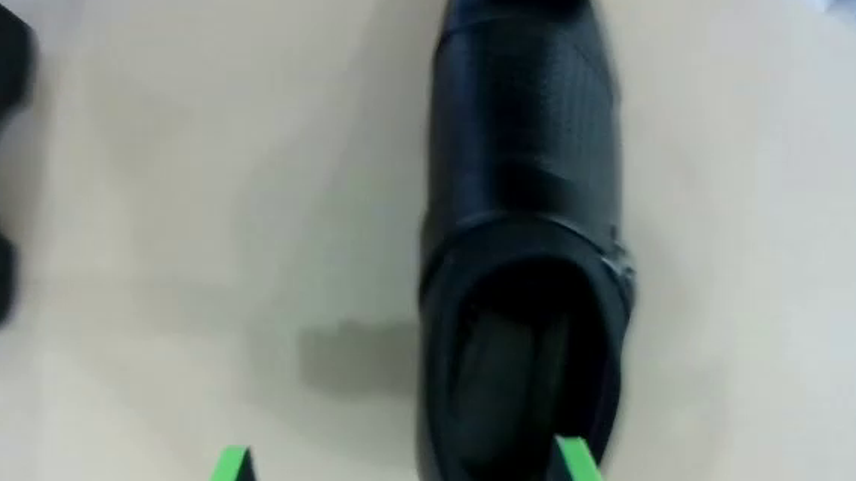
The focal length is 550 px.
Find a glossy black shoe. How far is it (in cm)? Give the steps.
Pixel: (511, 163)
Opposite edges: (422, 240), (623, 251)
Size in pixels = sqrt((623 - 422)^2 + (251 - 240)^2) = 201 px
Physical size: about 7.0 cm
Distance from the camera = focal length * physical size / size in pixels = 550 * 7.0 / 201 = 19.2 cm
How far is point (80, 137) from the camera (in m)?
0.251
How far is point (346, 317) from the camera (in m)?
0.261
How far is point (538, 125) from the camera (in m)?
0.188
